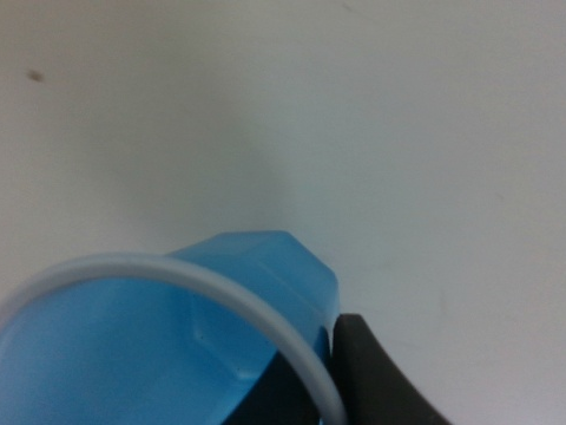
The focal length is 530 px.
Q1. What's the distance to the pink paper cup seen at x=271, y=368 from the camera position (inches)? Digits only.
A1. not in the image

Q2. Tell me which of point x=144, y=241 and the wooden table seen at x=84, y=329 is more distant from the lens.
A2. not in view

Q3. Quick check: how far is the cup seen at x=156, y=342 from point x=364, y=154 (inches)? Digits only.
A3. 3.7

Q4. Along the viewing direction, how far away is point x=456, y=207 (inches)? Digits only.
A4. 7.5

